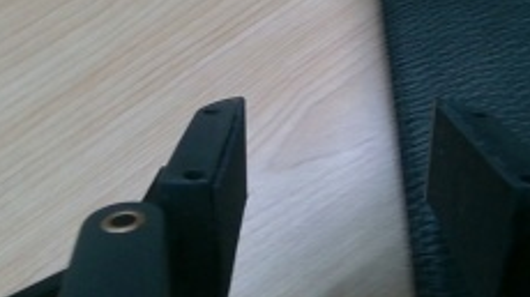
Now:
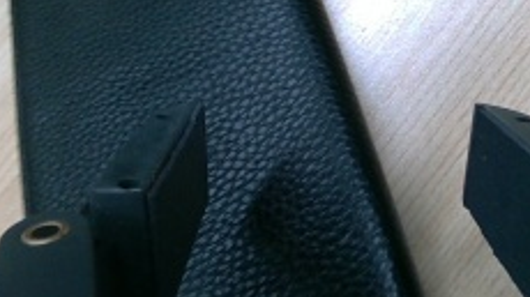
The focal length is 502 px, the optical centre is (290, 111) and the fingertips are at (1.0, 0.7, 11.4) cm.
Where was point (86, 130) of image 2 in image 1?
[470, 46]
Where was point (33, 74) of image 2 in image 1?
out of view
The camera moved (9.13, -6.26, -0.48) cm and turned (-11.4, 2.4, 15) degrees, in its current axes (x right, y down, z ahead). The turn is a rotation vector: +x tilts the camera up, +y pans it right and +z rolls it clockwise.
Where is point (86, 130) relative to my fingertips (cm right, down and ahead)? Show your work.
Same point in image 1: (470, 46)
Lens distortion: small
Corrected for the turn = (470, 46) rotated by (11.4, -2.4, -15) degrees = (419, -102)
Shift in x = 419 - 86 = 333 px
Pixels from centre = 419 - 290 = 129 px
Depth = (focal length × move right - pixels from centre × move ahead) / shift = (502 × 9.13 - 129 × (-0.48)) / 333 = (4583.26 - (-61.92)) / 333 = 4645.18 / 333 = 13.9 cm
Right of the camera = (x - centre x) × depth / focal length = (86 - 290) × 13.9 / 502 = -5.6 cm
Down from the camera = (y - centre y) × depth / focal length = (130 - 111) × 13.9 / 502 = 0.5 cm
From the fingertips = (right, down, depth) - fingertips = (-5.6, 0.5, 13.9) - (1.0, 0.7, 11.4) = (-6.6, -0.2, 2.5) cm
Between the fingers? no
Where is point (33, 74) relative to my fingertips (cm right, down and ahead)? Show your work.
Same point in image 1: out of view, so can't triangulate
Estimated depth ≈ 15.2 cm
Right of the camera = (x - centre x) × depth / focal length = (33 - 290) × 15.2 / 502 = -7.8 cm
Down from the camera = (y - centre y) × depth / focal length = (74 - 111) × 15.2 / 502 = -1.1 cm
From the fingertips = (right, down, depth) - fingertips = (-7.8, -1.1, 15.2) - (1.0, 0.7, 11.4) = (-8.8, -1.8, 3.8) cm
Between the fingers? no
